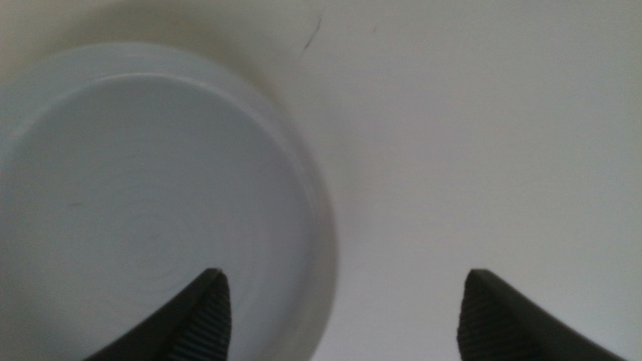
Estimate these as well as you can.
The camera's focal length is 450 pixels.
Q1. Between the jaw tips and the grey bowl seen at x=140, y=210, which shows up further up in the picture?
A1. the grey bowl seen at x=140, y=210

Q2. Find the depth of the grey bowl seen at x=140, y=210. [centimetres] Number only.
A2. 20.7

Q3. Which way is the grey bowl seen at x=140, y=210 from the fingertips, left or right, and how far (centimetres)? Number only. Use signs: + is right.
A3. -8.8

